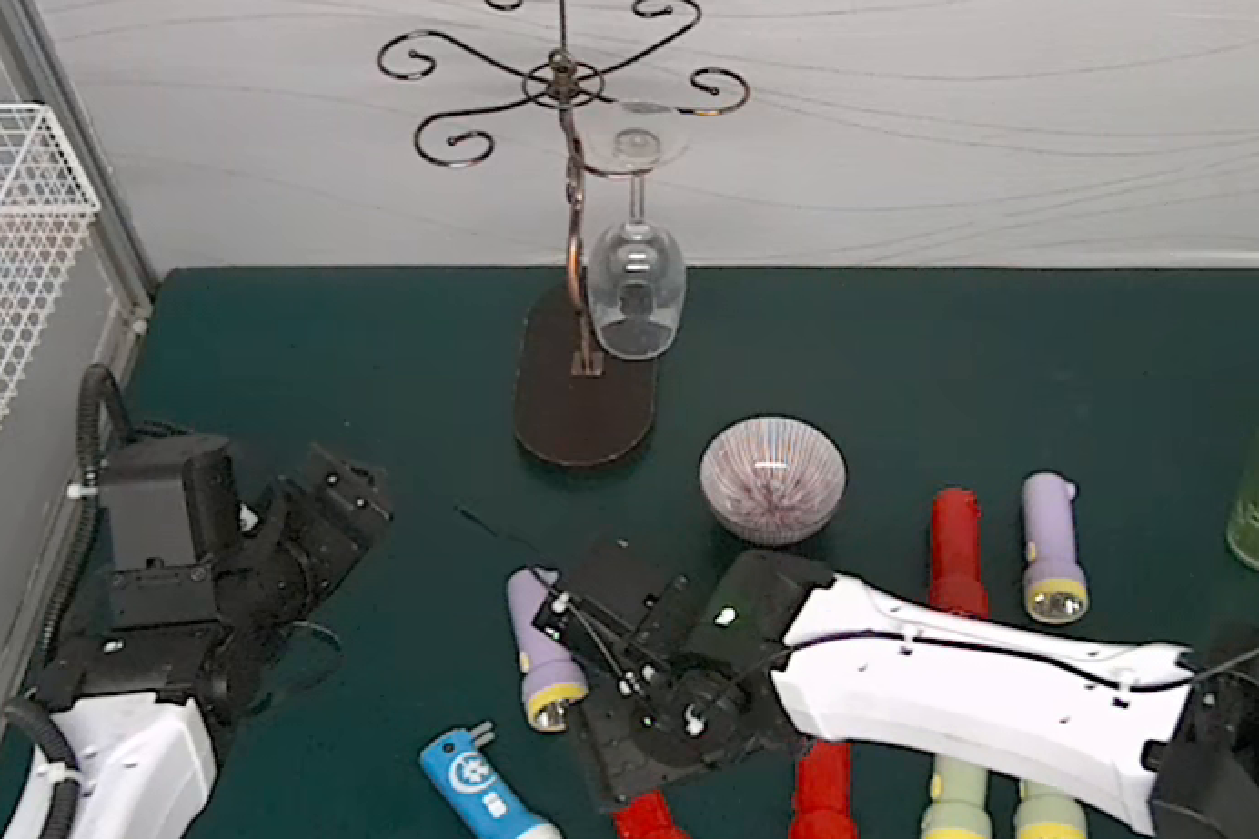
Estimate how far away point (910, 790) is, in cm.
90.7
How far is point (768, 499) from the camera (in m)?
1.07
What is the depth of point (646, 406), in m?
1.12
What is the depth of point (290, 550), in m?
0.75
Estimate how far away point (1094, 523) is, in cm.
104.2
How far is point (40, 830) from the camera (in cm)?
50.6
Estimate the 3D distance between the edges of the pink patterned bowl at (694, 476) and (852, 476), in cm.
12.4
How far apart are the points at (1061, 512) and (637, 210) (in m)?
0.42
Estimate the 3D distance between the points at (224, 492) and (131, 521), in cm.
4.7
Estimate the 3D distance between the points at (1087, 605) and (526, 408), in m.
0.48
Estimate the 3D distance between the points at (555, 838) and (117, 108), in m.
0.71
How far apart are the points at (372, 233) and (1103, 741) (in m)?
0.89
